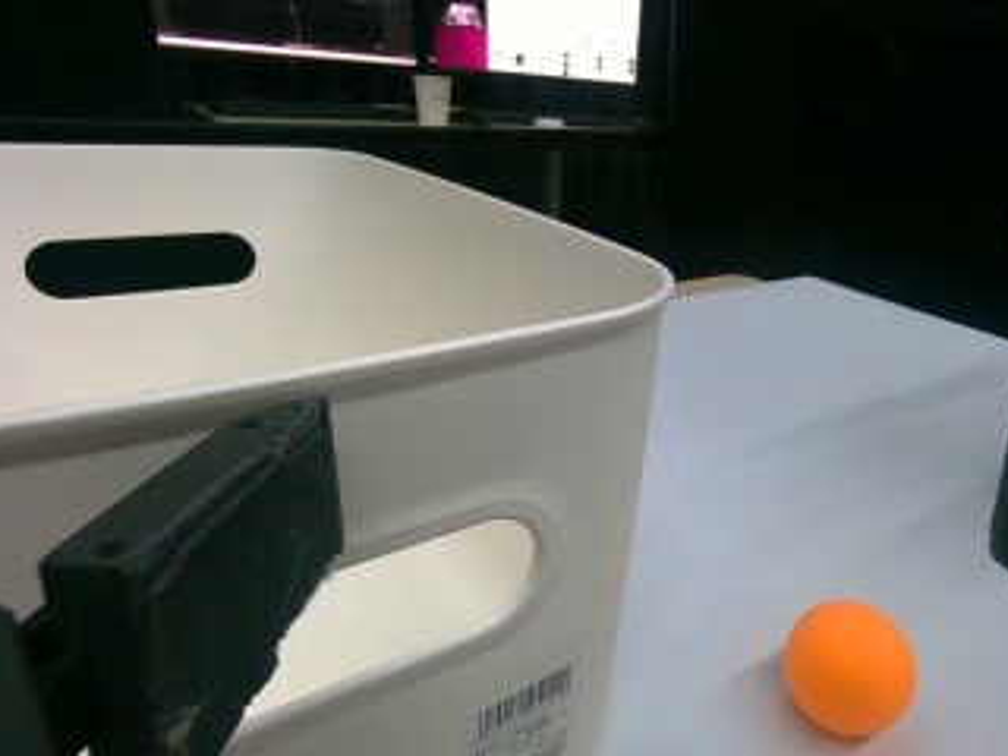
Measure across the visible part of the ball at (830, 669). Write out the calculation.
Physical size ~ 4.1 cm
Edges: (782, 669), (918, 669)
Size in the image = 918 - 782 = 136 px
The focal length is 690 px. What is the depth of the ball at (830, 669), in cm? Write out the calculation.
Distance from the camera = focal length * physical size / size in the image = 690 * 4.1 / 136 = 20.8 cm
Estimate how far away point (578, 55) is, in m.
1.474
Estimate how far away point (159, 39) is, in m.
1.250
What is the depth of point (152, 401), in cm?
8.8
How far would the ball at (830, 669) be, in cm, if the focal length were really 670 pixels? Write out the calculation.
Distance from the camera = focal length * physical size / size in the image = 670 * 4.1 / 136 = 20.2 cm
